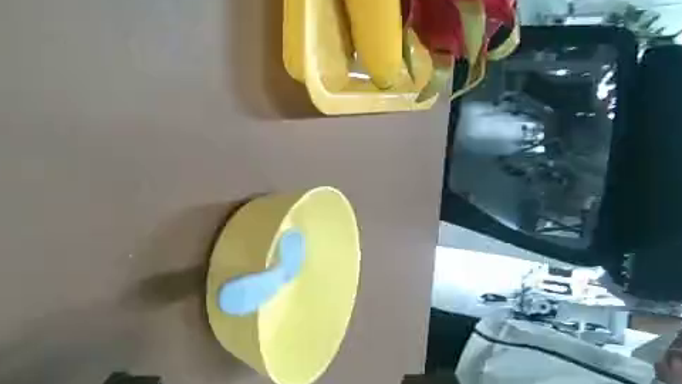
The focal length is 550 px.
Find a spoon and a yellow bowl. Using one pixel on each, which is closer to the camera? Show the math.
Spoon: at (242, 295), depth ≈ 23.6 cm
Yellow bowl: at (290, 342), depth ≈ 34.3 cm
Compare the depths: 23.6 < 34.3
Answer: spoon
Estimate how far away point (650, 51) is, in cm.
107.9
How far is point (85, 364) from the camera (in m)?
0.241
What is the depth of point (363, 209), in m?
0.487
